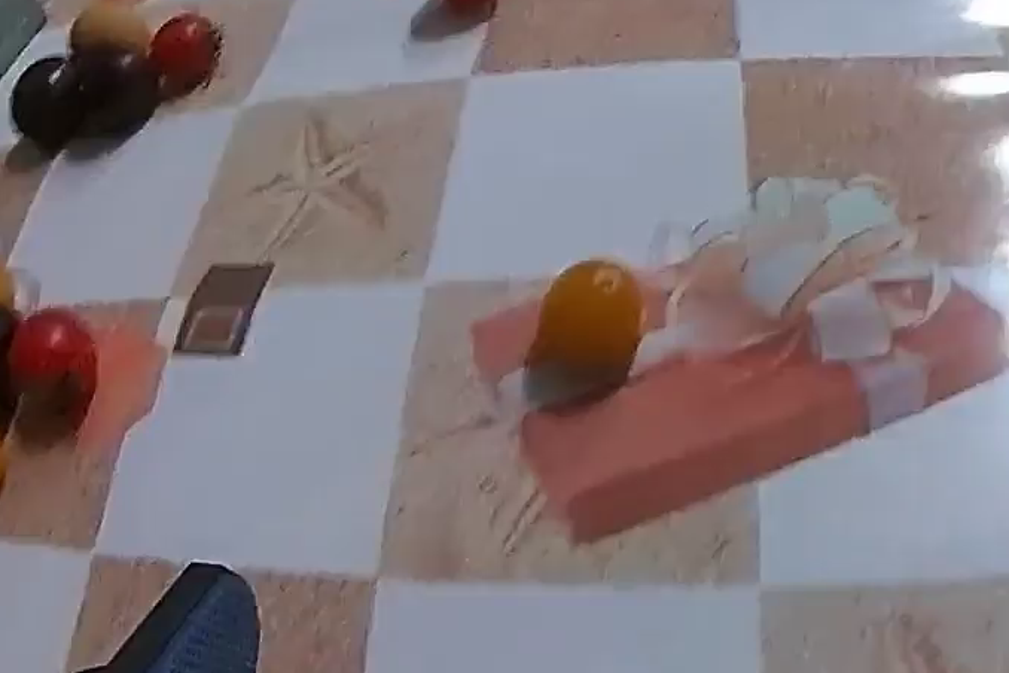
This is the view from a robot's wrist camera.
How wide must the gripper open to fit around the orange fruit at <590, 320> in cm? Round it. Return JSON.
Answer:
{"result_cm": 2}
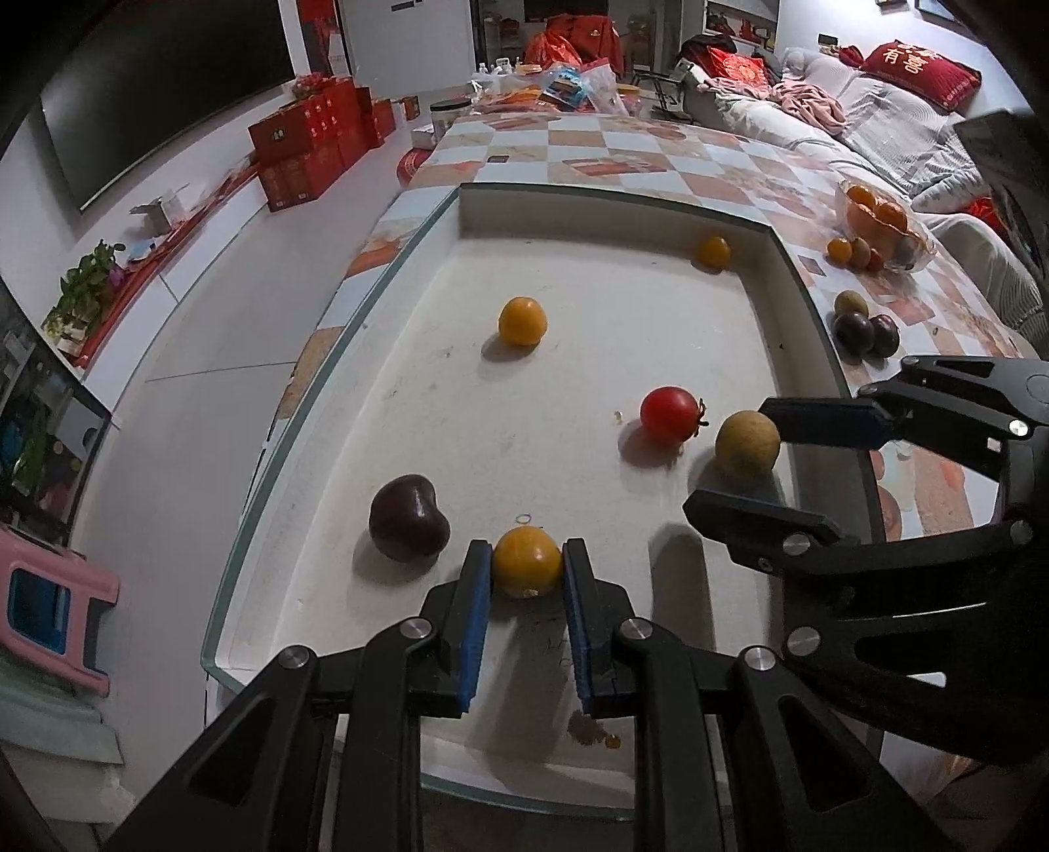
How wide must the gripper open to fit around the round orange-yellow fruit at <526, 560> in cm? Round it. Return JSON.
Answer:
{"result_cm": 2}
